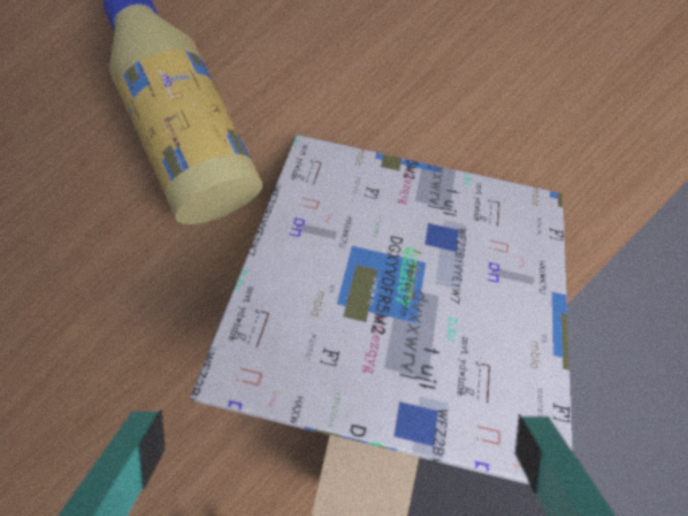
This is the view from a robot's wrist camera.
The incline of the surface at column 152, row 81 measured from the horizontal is 7 degrees.
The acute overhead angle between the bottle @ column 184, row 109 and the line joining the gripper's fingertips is 63 degrees.
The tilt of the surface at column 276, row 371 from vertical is 63 degrees.
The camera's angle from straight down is 10 degrees.
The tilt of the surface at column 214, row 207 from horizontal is 90 degrees.
